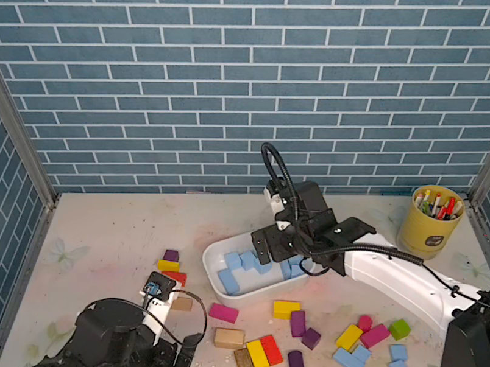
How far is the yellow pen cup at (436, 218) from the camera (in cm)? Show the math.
Edge pixels: (436, 184), (436, 252)
Physical span ≈ 15.8 cm
Apparent span = 252 − 184 = 68 px
Focal length ≈ 450 px
Depth = focal length × physical span / apparent span = 450 × 15.8 / 68 = 104.6 cm
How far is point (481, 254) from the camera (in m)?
1.123
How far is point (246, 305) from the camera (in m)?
1.003
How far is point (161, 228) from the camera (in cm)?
116.5
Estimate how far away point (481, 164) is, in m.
1.202
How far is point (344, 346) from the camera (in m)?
0.943
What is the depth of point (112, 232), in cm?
116.1
